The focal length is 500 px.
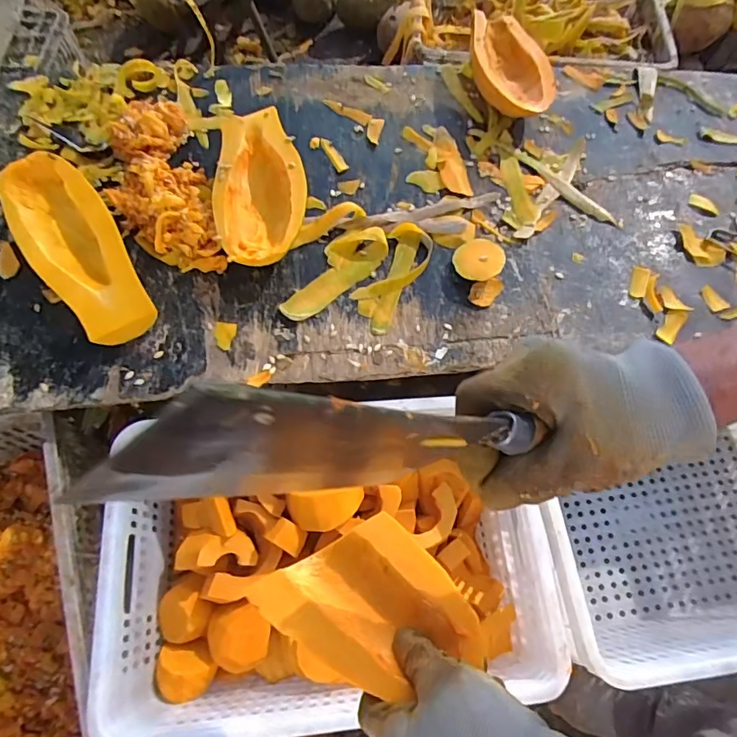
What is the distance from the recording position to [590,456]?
9.21 inches

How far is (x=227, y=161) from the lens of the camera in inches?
29.85

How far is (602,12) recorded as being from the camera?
116.1cm

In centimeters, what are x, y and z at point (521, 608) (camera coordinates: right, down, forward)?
(20.5, 32.0, 67.0)

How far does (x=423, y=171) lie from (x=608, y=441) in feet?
2.283

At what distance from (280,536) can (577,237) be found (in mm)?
636

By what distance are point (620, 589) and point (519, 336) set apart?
494mm

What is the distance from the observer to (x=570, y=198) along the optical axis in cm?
82.9

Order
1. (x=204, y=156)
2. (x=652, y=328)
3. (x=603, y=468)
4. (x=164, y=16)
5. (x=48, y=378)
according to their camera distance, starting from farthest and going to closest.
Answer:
(x=164, y=16), (x=204, y=156), (x=652, y=328), (x=48, y=378), (x=603, y=468)

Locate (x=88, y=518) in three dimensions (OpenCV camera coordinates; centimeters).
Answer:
(-38.9, 20.8, 69.6)

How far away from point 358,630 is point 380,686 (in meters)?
0.042

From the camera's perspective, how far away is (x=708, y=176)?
88.2cm

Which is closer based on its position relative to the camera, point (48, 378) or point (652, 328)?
point (48, 378)

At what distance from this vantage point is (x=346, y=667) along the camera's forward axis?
352mm

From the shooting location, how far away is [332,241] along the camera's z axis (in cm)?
74.5

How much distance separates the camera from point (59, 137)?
31.36 inches

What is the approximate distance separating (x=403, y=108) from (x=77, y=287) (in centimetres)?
61.4

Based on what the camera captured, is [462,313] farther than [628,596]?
No

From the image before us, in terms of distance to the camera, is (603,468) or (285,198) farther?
(285,198)

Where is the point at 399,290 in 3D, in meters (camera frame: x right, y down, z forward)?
(0.045, -0.113, 0.726)

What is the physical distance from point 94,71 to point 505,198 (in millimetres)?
727

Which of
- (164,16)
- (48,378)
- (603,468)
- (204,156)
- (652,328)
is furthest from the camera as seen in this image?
(164,16)

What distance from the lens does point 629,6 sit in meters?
1.231
